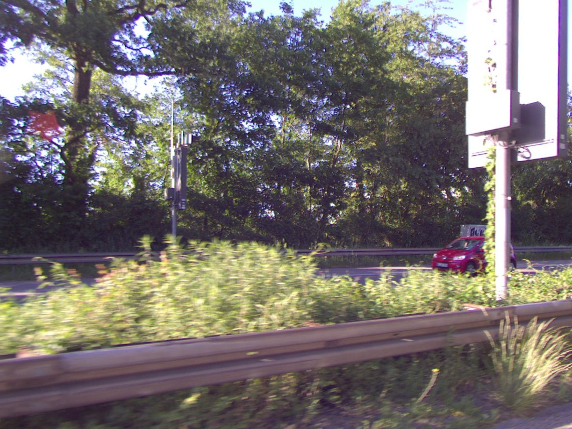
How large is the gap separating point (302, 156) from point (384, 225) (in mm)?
6112

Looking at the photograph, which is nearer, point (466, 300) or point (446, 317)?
point (446, 317)

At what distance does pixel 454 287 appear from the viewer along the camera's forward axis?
5.19 metres

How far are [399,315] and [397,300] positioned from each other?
567mm

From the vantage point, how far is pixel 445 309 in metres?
4.71

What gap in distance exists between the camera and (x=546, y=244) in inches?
1137

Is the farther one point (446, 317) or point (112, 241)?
point (112, 241)

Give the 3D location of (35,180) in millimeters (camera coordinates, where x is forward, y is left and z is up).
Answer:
(18049, 9838, 1291)

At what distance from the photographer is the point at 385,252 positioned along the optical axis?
881 inches

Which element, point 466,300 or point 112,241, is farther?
point 112,241

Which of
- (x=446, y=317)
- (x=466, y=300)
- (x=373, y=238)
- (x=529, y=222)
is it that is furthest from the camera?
(x=529, y=222)

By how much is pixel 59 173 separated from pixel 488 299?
61.4ft

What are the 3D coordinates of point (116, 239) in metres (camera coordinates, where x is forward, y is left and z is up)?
(17.84, 6.61, -0.95)

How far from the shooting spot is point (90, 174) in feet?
62.6

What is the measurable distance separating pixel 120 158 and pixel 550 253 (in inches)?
1070

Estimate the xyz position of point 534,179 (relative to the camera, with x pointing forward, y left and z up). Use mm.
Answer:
(33668, -18052, 2418)

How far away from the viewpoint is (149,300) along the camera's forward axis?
441cm

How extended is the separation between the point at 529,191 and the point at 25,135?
3133 centimetres

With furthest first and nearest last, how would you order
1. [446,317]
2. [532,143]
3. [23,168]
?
[23,168] → [532,143] → [446,317]

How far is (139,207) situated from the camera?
63.6 ft

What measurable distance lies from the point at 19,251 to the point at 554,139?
50.6 ft

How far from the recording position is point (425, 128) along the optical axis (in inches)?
941

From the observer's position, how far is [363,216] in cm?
2599
